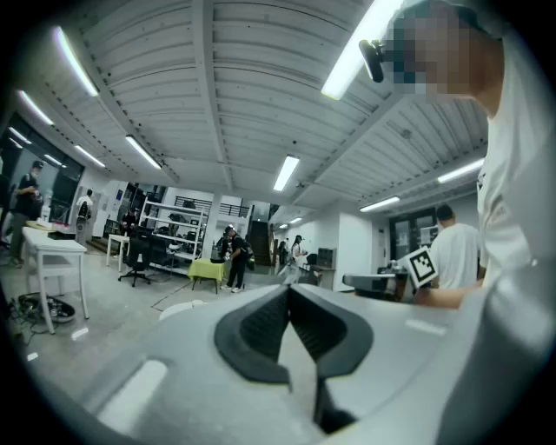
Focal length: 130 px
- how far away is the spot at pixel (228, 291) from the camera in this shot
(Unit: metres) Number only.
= 2.804
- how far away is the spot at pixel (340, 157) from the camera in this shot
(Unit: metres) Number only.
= 1.970
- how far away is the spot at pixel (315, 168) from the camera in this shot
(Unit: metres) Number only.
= 2.716
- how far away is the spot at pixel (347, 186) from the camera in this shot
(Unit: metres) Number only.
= 3.213
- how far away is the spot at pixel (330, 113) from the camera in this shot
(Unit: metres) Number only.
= 1.412
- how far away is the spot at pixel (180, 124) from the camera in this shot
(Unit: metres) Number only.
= 1.628
